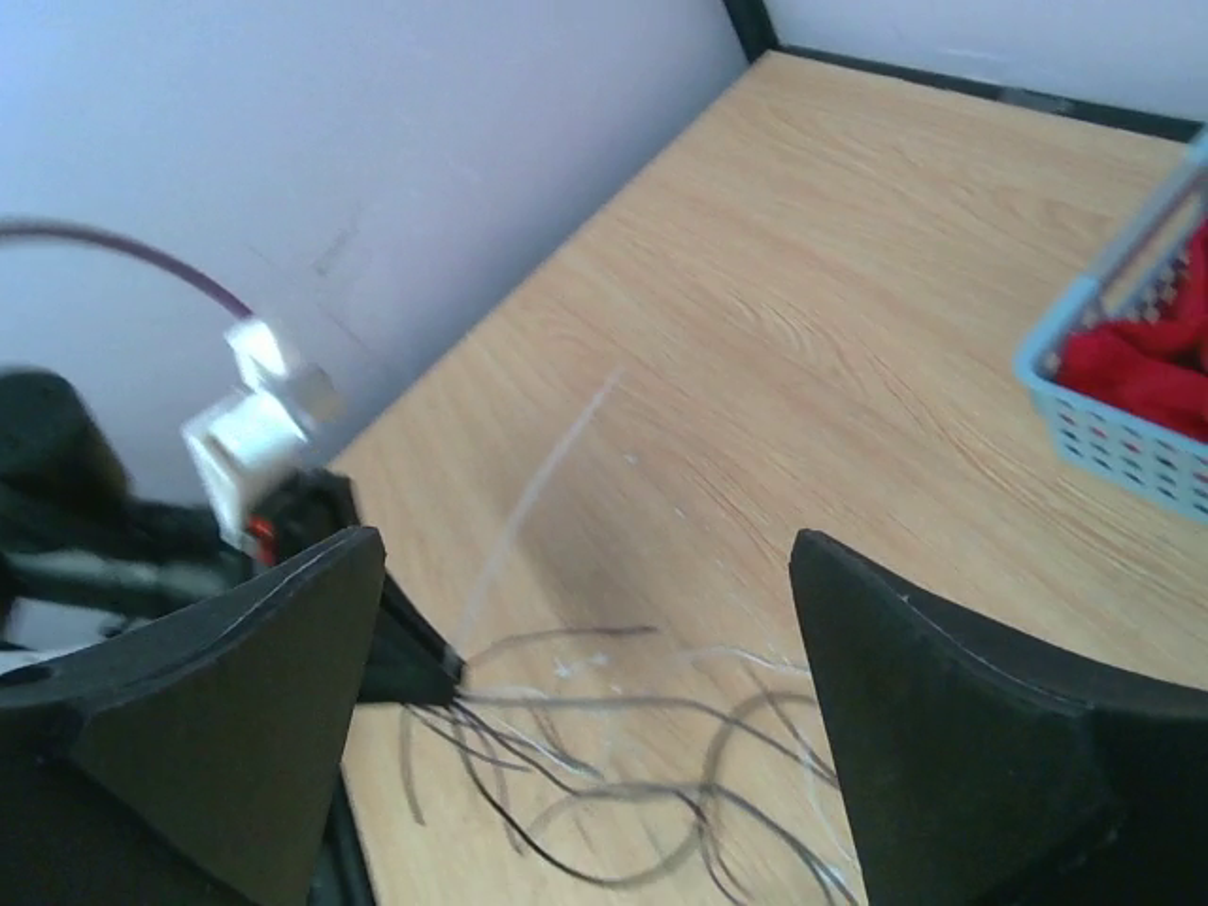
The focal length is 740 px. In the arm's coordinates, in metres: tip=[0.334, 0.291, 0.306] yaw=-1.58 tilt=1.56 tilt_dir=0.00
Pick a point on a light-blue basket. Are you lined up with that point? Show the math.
Light-blue basket: pixel (1152, 461)
Going straight down, the gripper lands at: (921, 832)
Error right in the image ≈ 0.146 m
Error up in the image ≈ 0.126 m
Image right, in the arm's axes = (cos(yaw), sin(yaw)) = (cos(-1.58), sin(-1.58)) = (-0.009, -1.000)
Image up, in the arm's axes = (-sin(yaw), cos(yaw)) = (1.000, -0.009)
Move = error right × image right + error up × image up = 0.146 × (-0.009, -1.000) + 0.126 × (1.000, -0.009) = (0.125, -0.147) m
New position = tip + move = (0.334, 0.291) + (0.125, -0.147) = (0.459, 0.144) m
Distance to move = √(0.125² + (-0.147)²) = 0.193 m
Lined up (within 0.02 m)? 0.193 ≥ 0.02, so no
